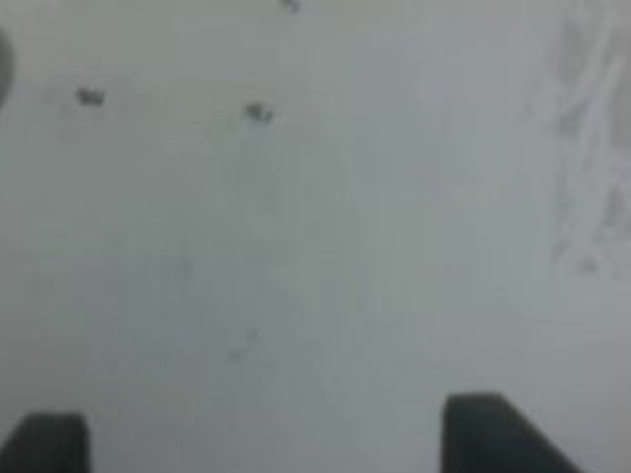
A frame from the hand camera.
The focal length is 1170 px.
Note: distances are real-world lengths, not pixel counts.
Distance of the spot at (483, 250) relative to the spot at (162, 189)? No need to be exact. 12 cm
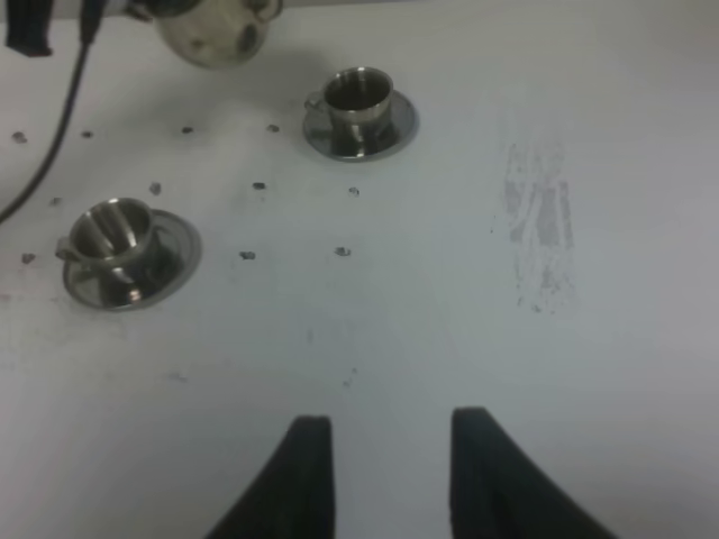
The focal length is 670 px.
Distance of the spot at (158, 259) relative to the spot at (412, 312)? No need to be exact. 18 cm
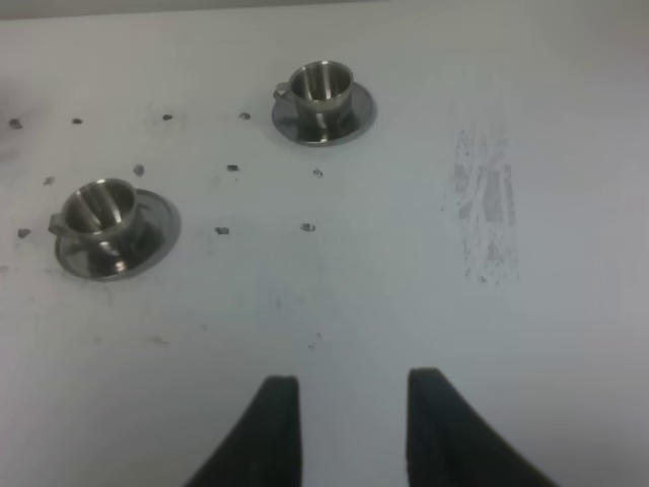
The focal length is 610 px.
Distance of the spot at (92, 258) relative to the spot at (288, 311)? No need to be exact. 16 cm
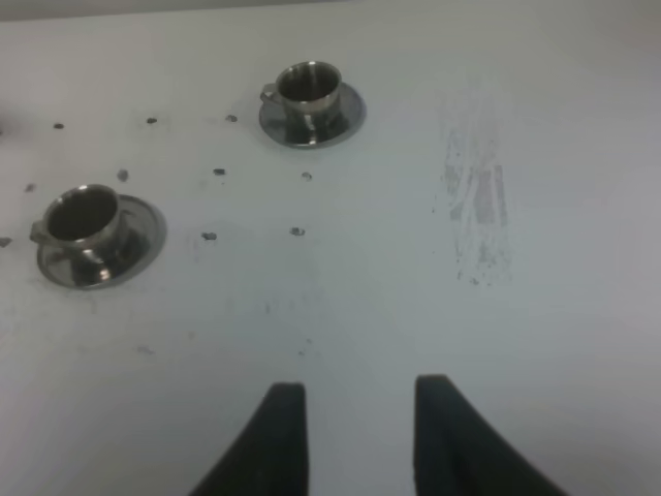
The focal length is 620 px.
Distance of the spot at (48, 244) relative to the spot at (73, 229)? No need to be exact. 2 cm
